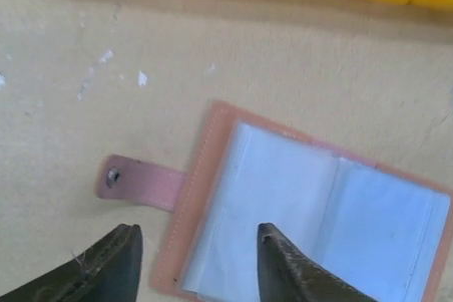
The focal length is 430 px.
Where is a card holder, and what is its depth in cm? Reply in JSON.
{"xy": [368, 218], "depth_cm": 24.7}
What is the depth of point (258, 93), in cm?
24.0
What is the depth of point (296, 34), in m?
0.245
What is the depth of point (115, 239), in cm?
12.3
